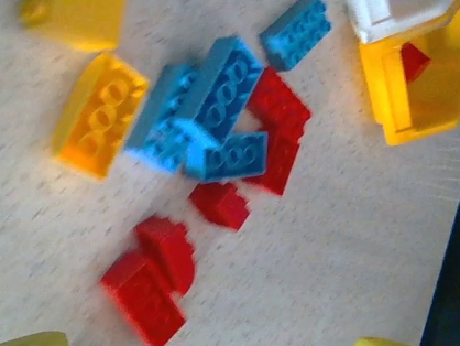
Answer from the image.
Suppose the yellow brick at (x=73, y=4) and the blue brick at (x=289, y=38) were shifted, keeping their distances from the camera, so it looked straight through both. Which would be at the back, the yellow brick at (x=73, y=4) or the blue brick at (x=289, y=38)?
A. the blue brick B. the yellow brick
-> A
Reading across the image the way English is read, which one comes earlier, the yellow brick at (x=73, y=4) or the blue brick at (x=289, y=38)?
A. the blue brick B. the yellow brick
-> B
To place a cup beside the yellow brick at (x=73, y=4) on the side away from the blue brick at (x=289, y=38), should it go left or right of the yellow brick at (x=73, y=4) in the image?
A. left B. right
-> A
